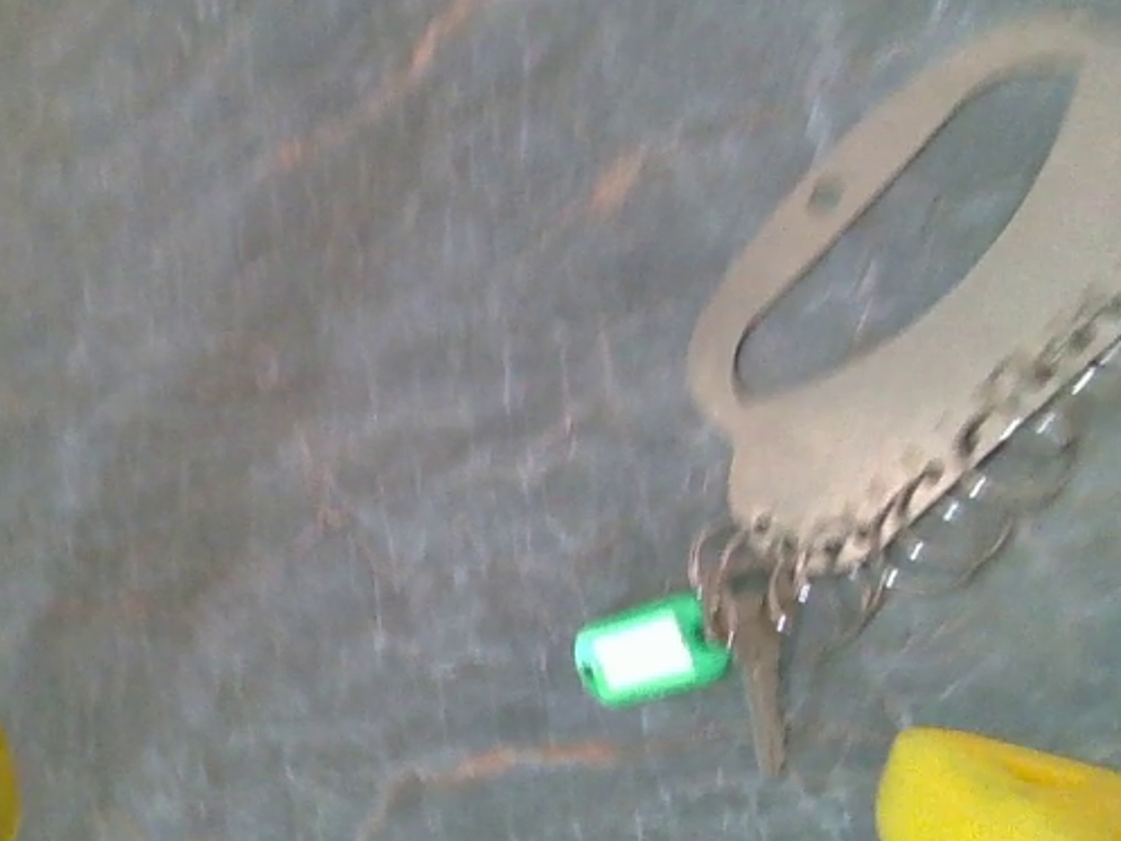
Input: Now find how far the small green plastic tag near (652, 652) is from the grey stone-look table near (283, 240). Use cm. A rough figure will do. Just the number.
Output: 24
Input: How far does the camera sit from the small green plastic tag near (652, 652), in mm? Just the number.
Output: 214
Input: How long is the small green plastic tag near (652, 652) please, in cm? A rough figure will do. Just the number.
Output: 3
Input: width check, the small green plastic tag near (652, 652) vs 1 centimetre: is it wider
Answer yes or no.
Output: Yes
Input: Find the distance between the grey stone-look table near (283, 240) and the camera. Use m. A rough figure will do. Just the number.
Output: 0.37
